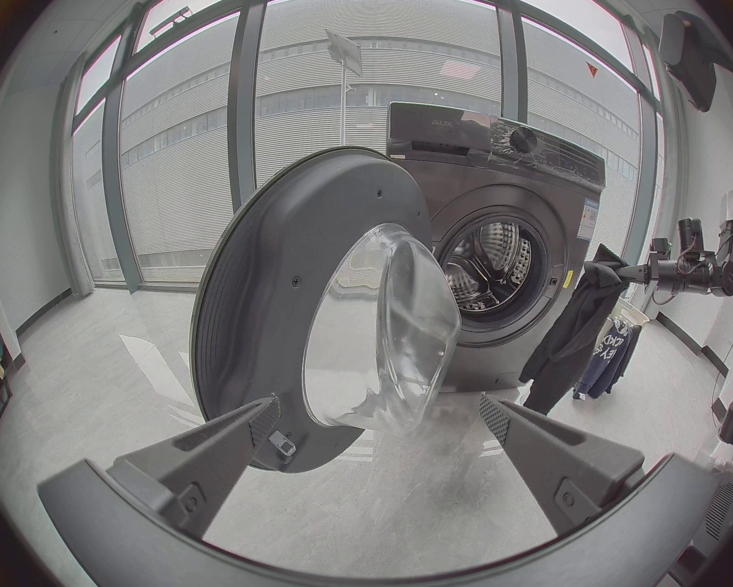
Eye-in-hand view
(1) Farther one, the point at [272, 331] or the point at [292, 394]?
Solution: Ranking the point at [272, 331] and the point at [292, 394] by depth, the farther comes out as the point at [292, 394].
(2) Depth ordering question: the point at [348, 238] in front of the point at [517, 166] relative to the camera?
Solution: Yes
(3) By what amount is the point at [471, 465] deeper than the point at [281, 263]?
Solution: The depth of the point at [471, 465] exceeds that of the point at [281, 263] by 33.3 cm.
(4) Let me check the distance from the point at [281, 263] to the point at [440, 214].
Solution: Taking depth into account, the point at [281, 263] and the point at [440, 214] are 40.3 cm apart.
